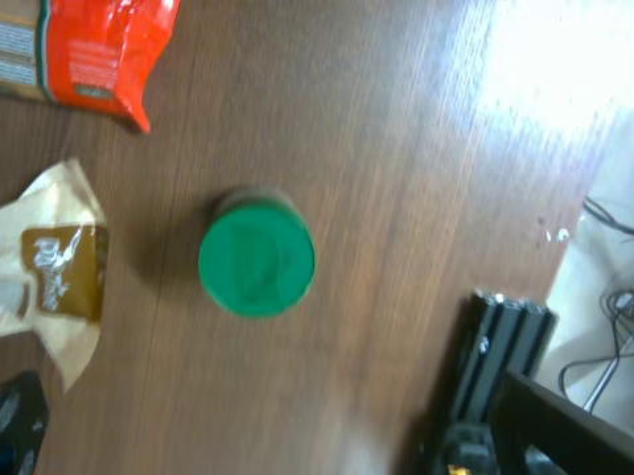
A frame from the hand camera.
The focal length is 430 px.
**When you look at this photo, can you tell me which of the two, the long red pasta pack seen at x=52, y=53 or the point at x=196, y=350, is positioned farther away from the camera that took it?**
The point at x=196, y=350.

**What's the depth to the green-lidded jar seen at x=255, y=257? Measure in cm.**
23.9 cm.

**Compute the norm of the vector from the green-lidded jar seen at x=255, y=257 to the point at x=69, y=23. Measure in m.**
0.177 m.

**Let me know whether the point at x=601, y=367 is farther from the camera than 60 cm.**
Yes.

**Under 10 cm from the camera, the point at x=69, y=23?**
No.

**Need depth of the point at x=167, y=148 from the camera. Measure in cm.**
29.5 cm.

